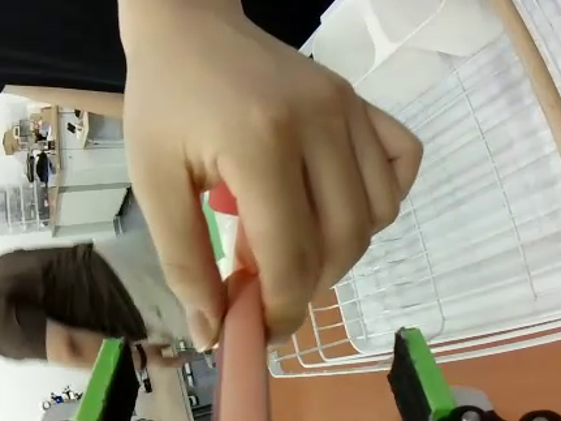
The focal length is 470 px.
Q: For this image, is the camera closer to the point at x=556, y=267 or not, when compared with the point at x=237, y=78? Yes or no?
A: No
Q: What is the depth value of the point at x=366, y=201? In metres, please.
A: 0.194 metres
Q: The point at x=246, y=207 is how far from the camera? In metres, please.
A: 0.174 metres
Q: The point at x=444, y=177: how much farther than the point at x=281, y=306? In metres, please.
A: 0.305 metres
